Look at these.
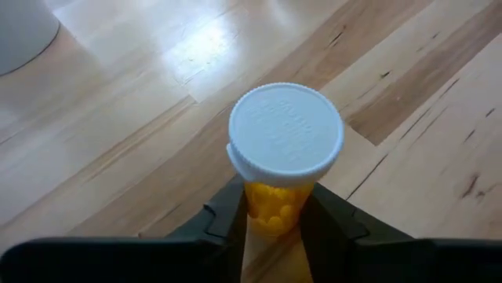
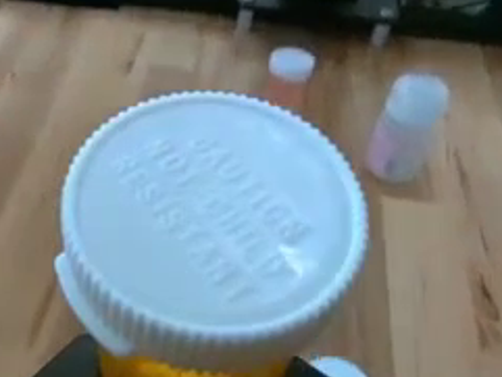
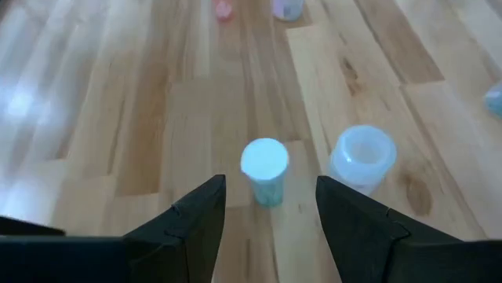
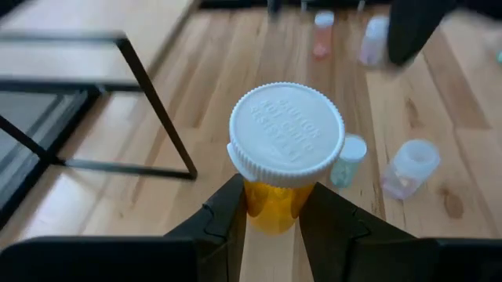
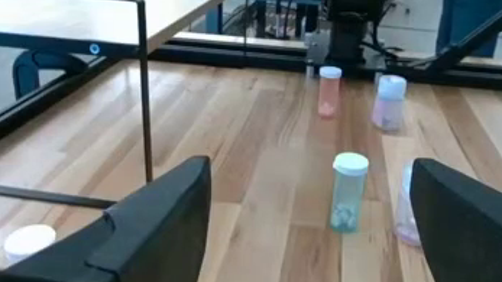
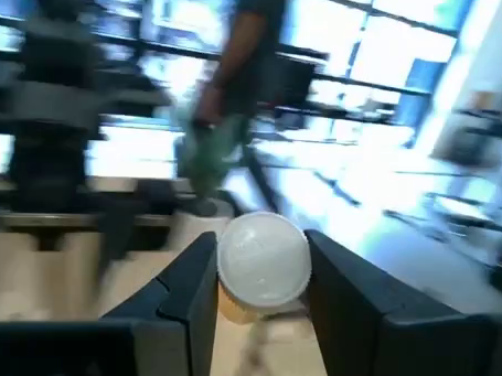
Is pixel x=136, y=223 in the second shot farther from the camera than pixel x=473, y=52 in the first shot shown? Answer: no
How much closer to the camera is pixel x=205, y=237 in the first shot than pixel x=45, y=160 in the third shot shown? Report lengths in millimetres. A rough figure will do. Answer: 172 mm
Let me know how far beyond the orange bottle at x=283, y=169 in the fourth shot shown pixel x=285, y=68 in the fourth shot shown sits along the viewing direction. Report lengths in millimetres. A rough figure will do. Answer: 338 mm
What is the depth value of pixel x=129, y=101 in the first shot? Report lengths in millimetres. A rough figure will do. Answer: 165 mm
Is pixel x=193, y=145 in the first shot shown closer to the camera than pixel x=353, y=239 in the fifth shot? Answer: yes
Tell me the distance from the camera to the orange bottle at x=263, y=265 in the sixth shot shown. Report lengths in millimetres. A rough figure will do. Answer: 94 mm
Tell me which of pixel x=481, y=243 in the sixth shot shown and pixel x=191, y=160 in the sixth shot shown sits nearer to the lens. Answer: pixel x=191, y=160 in the sixth shot shown
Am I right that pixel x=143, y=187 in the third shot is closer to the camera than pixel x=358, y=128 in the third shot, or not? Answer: no
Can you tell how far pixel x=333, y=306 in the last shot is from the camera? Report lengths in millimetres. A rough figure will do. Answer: 79 mm
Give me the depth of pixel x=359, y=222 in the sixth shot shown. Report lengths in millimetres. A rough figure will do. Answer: 2970 mm
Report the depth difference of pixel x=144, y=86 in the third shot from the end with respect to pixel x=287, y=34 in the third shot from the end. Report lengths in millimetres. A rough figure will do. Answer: -272 mm
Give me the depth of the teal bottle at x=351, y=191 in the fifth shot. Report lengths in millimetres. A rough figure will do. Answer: 365 mm
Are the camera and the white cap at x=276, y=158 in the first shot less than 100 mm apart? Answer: yes
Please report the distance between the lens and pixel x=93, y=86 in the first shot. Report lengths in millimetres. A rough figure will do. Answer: 178 mm
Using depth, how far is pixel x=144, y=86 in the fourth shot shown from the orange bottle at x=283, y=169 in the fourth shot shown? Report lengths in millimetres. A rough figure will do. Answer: 156 mm
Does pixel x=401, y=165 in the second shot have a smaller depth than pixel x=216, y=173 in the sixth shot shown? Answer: yes
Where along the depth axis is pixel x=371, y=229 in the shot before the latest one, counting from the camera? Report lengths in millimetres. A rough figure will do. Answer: 387 mm
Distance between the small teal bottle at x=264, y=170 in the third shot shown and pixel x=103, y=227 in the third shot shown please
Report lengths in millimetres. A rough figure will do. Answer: 142 mm
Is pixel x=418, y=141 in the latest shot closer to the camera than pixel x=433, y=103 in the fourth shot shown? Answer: no
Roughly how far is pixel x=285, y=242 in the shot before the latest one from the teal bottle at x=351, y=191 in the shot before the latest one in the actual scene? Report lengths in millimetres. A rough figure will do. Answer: 64 mm
